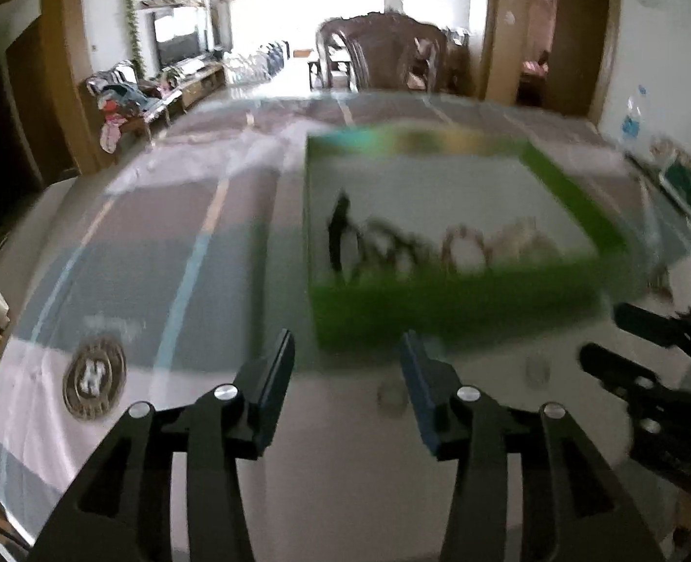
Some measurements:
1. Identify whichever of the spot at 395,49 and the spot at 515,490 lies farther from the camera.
That would be the spot at 395,49.
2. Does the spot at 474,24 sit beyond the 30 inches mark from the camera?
Yes.
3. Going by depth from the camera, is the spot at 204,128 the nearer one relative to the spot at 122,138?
Yes.
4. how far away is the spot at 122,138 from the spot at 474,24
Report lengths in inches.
Looks like 136.4 inches.
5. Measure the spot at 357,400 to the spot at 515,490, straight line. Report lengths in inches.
Close to 5.1 inches.
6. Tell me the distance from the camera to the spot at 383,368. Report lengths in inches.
It's roughly 8.0 inches from the lens.
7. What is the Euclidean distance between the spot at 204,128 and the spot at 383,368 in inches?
Best guess: 22.4 inches.
